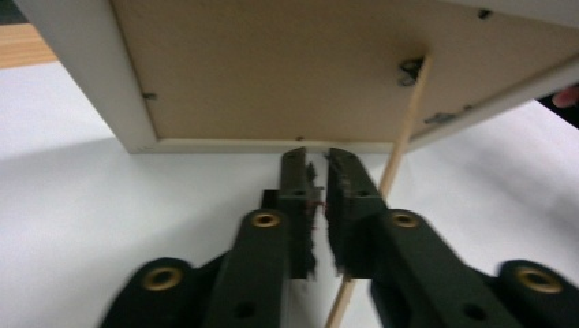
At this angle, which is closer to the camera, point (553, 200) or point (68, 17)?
point (68, 17)

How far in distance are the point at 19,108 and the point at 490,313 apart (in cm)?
30.1

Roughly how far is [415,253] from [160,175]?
0.199 metres

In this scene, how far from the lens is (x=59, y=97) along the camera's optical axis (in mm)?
237

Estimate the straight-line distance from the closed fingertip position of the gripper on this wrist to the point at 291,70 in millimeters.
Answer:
61

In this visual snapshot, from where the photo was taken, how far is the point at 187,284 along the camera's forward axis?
0.181 ft

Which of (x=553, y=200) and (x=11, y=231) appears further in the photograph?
(x=553, y=200)

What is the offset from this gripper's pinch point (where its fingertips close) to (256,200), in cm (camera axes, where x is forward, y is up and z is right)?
(11.0, -1.9, -3.5)

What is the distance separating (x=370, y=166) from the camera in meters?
0.268

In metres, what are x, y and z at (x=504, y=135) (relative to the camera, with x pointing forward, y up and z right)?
(0.360, 0.035, 0.263)

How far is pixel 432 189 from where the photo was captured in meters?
0.275

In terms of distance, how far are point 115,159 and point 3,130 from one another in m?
0.077

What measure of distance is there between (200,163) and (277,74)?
11.6 centimetres

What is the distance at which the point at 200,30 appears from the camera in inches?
4.05

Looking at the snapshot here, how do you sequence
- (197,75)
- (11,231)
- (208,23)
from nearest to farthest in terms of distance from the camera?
(208,23), (197,75), (11,231)

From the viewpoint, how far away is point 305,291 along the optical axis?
7.56 inches

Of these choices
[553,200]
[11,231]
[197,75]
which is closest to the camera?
[197,75]

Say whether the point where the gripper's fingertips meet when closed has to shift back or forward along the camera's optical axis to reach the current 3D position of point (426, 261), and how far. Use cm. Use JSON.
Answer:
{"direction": "back", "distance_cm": 5.7}

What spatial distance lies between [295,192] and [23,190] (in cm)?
19.8

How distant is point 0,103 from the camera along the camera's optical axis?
0.725 ft

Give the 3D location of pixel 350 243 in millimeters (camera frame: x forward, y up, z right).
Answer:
(77, -21, 16)

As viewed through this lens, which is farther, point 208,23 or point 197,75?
point 197,75

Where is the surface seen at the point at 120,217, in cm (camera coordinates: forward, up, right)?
(19.2, -3.5, -11.0)

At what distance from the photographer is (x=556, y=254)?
26.3 centimetres

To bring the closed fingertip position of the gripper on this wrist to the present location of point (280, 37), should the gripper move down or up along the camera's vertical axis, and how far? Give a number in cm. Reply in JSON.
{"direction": "up", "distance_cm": 5.2}

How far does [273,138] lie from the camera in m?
0.229

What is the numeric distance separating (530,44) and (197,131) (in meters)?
0.191
